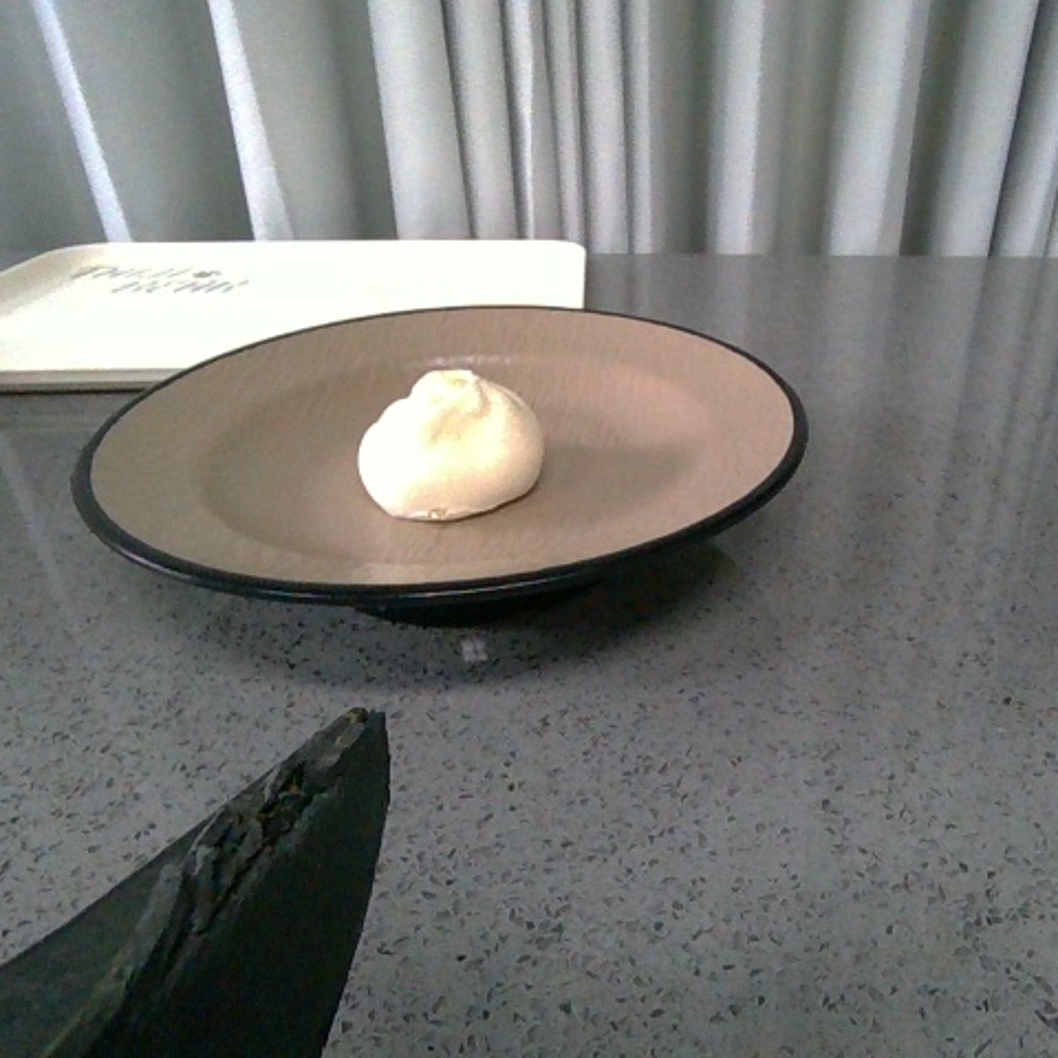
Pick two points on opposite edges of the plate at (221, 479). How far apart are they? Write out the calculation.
Physical size ≈ 21.1 cm
Edges: (80, 510), (800, 405)
Apparent size = √((800 − 80)² + (510 − 405)²) = 728 px
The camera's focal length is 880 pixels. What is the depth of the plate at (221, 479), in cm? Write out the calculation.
Depth = focal length × physical size / apparent size = 880 × 21.1 / 728 = 25.5 cm
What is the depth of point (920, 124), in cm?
67.4
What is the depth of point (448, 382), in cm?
26.9
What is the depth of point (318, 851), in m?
0.08
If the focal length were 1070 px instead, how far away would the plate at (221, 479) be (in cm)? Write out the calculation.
Depth = focal length × physical size / apparent size = 1070 × 21.1 / 728 = 31.0 cm
